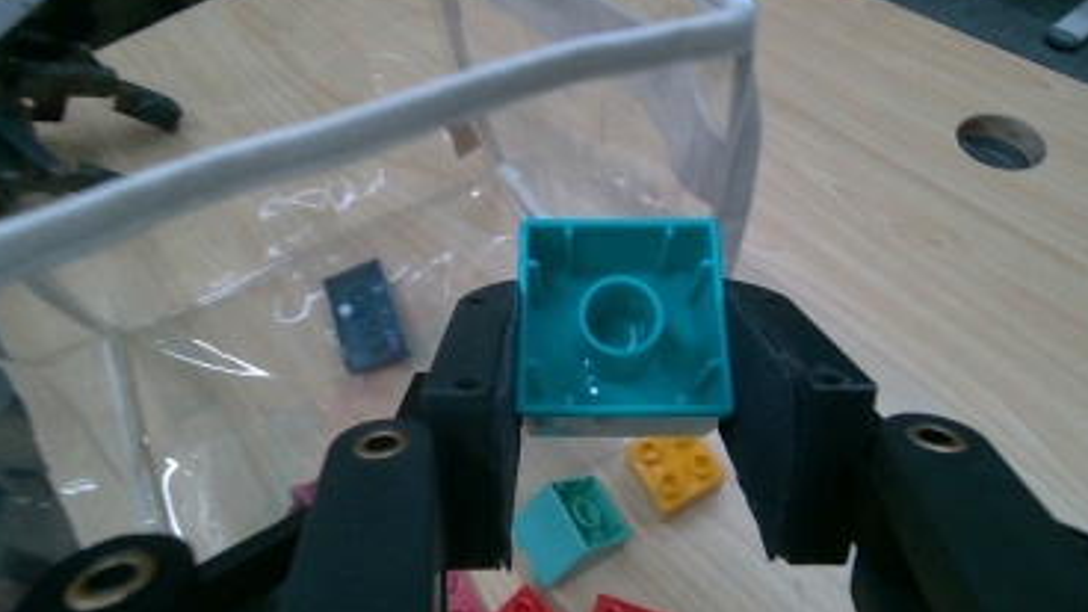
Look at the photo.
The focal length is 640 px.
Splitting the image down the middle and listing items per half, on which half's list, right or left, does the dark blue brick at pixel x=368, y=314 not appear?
right

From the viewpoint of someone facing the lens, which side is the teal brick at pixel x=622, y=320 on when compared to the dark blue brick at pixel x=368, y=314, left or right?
left

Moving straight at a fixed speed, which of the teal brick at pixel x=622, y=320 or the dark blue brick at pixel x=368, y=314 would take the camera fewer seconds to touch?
the teal brick

